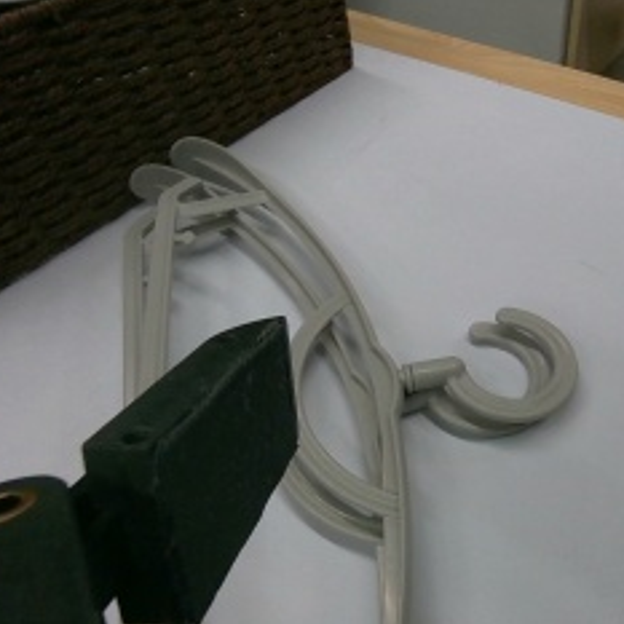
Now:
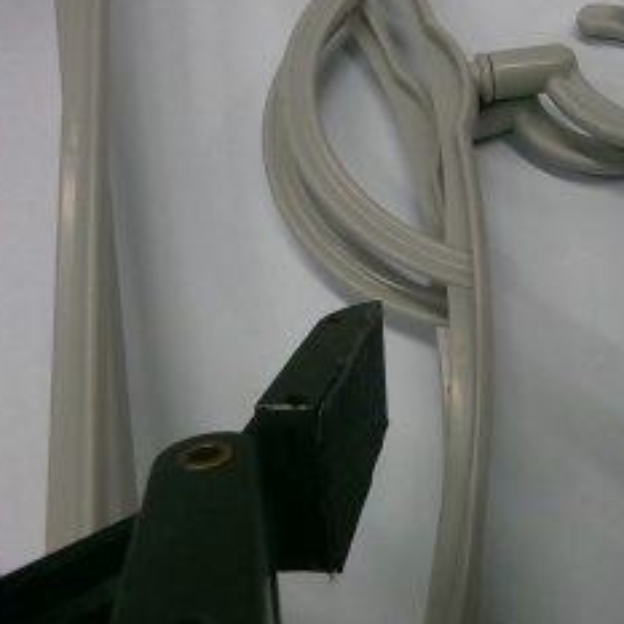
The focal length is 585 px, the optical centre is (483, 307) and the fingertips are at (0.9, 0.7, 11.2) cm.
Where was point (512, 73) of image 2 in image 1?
[425, 375]
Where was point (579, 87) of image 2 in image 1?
[467, 383]
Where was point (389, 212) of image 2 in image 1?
[346, 469]
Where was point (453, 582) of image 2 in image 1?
out of view
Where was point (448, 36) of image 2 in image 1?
[385, 352]
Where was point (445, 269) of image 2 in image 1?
[382, 506]
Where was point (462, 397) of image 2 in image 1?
[392, 594]
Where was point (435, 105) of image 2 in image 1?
[375, 394]
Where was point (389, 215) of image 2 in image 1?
[346, 471]
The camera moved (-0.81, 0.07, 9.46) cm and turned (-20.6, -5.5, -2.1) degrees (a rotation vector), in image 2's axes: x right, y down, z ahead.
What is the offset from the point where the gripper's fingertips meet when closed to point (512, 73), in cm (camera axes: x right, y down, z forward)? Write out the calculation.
Same point in image 1: (425, 375)
Lens distortion: small
Corrected for the turn = (425, 375) rotated by (20.6, 5.5, 2.1) degrees = (483, 160)
Shift in y = 160 - 73 = 87 px
Pixels from centre = 160 - 307 = -147 px
Depth = (focal length × move down - pixels from centre × move ahead) / shift = (585 × 0.07 - (-147) × 9.46) / 87 = (40.95 - (-1390.62)) / 87 = 1431.57 / 87 = 16.5 cm
Right of the camera = (x - centre x) × depth / focal length = (512 - 483) × 16.5 / 585 = 0.8 cm
Down from the camera = (y - centre y) × depth / focal length = (73 - 307) × 16.5 / 585 = -6.6 cm
Offset = (right, down, depth) - fingertips = (0.8, -6.6, 16.5) - (0.9, 0.7, 11.2) = (-0.1, -7.3, 5.3) cm
If I closed now, would that point be between the fingertips? no
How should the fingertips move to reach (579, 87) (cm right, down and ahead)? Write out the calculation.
Same point in image 1: (467, 383)
Lens distortion: small
Corrected for the turn = (467, 383) rotated by (20.6, 5.5, 2.1) degrees = (525, 170)
Shift in y = 170 - 87 = 83 px
Pixels from centre = 170 - 307 = -137 px
Depth = (focal length × move down - pixels from centre × move ahead) / shift = (585 × 0.07 - (-137) × 9.46) / 83 = (40.95 - (-1296.02)) / 83 = 1336.97 / 83 = 16.1 cm
Right of the camera = (x - centre x) × depth / focal length = (579 - 483) × 16.1 / 585 = 2.6 cm
Down from the camera = (y - centre y) × depth / focal length = (87 - 307) × 16.1 / 585 = -6.1 cm
Offset = (right, down, depth) - fingertips = (2.6, -6.1, 16.1) - (0.9, 0.7, 11.2) = (1.7, -6.8, 4.9) cm
If I closed now, would that point be between the fingertips? no
